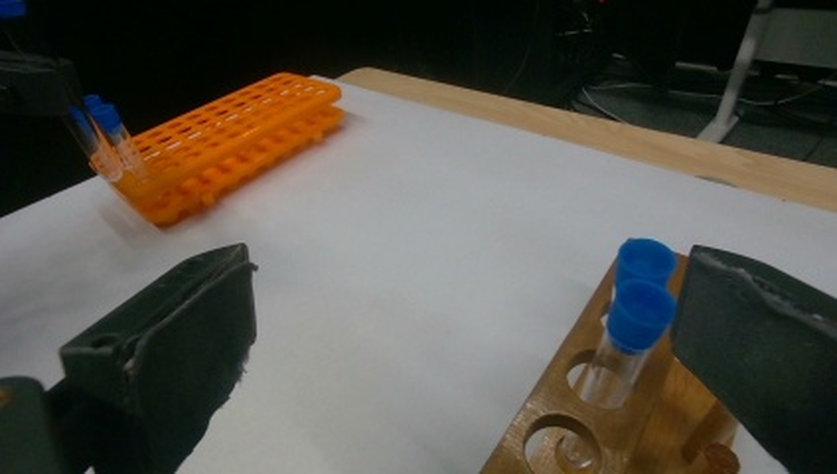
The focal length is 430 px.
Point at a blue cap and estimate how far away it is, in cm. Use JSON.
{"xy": [644, 305], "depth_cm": 12.0}
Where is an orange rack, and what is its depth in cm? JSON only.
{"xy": [222, 143], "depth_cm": 41.7}
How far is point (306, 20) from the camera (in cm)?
123.9
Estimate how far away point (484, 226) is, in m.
0.342
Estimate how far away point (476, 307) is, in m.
0.283
